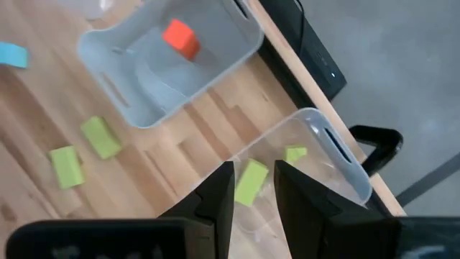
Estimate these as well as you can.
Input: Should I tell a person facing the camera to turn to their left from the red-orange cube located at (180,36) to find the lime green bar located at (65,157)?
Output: no
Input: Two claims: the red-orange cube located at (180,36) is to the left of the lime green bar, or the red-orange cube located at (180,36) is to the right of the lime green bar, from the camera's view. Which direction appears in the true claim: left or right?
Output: right
